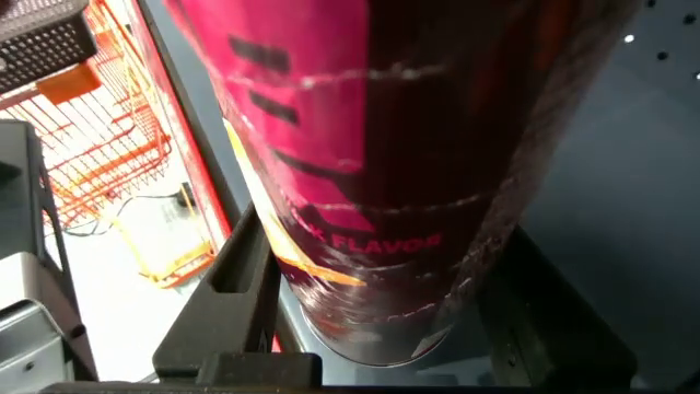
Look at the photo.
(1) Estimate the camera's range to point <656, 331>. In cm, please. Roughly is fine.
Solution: 18cm.
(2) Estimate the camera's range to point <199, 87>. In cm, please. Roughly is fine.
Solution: 32cm.
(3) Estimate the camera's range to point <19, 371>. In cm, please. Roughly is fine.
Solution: 27cm.
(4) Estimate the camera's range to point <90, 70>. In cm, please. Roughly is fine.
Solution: 56cm.
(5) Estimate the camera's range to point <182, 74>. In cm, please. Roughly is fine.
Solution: 34cm.
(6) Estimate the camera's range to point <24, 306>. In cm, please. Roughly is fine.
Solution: 28cm.
